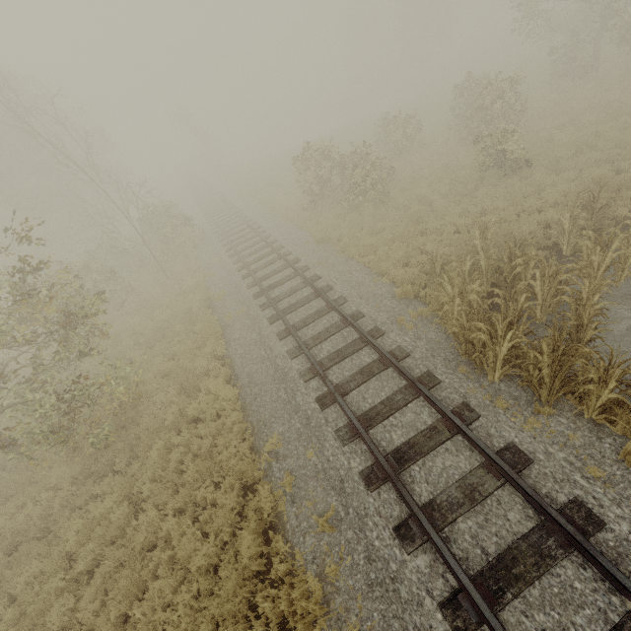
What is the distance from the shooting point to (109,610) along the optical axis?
19.4 ft

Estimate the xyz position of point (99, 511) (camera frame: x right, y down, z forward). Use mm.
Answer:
(-5096, 4609, 7430)

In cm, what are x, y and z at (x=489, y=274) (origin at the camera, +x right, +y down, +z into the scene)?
(490, -115, 889)

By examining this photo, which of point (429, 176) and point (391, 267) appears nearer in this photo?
point (391, 267)

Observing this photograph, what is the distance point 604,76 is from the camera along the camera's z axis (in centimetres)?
1861

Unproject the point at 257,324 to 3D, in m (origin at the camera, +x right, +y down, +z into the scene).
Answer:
(-1.99, 0.32, 10.88)

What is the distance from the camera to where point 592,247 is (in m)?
7.41

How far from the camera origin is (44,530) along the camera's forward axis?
26.6 feet

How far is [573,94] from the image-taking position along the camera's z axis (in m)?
18.8

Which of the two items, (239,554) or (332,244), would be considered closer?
(239,554)

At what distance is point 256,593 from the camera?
221 inches

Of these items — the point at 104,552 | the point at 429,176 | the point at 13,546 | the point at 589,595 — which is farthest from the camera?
the point at 429,176

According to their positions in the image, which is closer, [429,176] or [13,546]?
[13,546]

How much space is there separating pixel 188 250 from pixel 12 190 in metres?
11.4

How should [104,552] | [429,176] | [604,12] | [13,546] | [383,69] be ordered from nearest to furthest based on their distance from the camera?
[104,552], [13,546], [429,176], [604,12], [383,69]

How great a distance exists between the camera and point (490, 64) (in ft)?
110

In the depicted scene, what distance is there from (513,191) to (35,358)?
55.3 feet

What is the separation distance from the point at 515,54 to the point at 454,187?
109 feet

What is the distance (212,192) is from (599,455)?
33.1m

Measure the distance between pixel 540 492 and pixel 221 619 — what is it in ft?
18.2
